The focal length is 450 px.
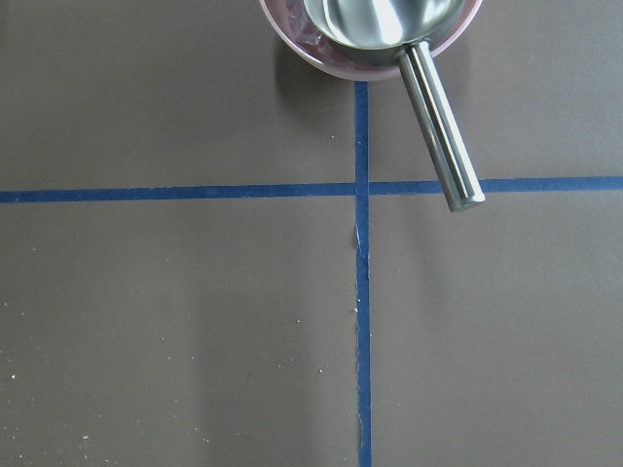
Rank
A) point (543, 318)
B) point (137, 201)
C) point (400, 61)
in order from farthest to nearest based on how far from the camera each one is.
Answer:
point (137, 201) > point (543, 318) > point (400, 61)

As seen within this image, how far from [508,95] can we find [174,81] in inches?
10.27

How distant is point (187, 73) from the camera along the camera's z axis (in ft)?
1.186

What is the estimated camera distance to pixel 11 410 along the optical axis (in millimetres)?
378

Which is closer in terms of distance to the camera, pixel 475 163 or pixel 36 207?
pixel 475 163

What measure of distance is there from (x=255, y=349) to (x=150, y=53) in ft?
0.831

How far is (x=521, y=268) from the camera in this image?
340mm

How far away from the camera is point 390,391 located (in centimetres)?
35.0

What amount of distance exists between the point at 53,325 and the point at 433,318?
1.018ft

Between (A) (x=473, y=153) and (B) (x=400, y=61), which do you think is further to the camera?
(A) (x=473, y=153)

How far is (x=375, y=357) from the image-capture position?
1.150 ft

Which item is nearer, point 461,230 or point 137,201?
point 461,230

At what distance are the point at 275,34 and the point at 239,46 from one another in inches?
1.18

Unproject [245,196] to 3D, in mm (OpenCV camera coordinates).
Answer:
(-53, -29, 358)

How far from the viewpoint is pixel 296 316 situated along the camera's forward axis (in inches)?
14.00

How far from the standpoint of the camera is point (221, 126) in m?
0.359

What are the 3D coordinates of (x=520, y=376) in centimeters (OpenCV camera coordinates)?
(15.7, 10.9, 34.1)

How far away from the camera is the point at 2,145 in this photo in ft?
1.234

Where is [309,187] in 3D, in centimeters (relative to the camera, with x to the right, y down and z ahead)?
(-0.3, -3.5, 35.4)

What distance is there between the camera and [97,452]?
0.371m

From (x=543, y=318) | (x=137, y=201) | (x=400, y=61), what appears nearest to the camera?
(x=400, y=61)

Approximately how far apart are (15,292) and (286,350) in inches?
9.21

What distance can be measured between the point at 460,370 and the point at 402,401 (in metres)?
0.051
